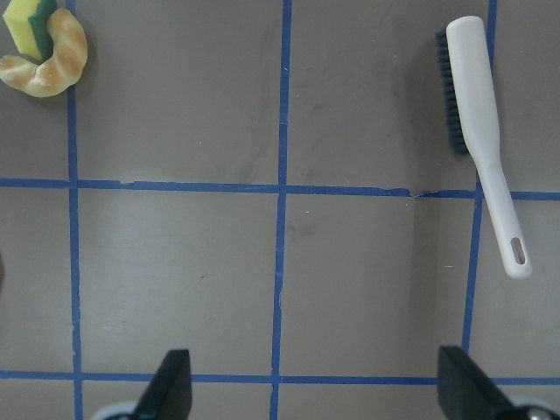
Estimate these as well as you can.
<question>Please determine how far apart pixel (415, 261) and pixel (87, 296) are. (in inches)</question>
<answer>15.8 inches</answer>
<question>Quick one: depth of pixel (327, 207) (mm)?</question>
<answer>487 millimetres</answer>
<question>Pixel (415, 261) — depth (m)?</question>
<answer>0.497 metres</answer>
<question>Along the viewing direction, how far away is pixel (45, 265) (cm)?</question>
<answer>48.5 centimetres</answer>
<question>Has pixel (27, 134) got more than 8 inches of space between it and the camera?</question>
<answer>Yes</answer>
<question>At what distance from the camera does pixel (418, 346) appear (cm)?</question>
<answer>51.0 centimetres</answer>
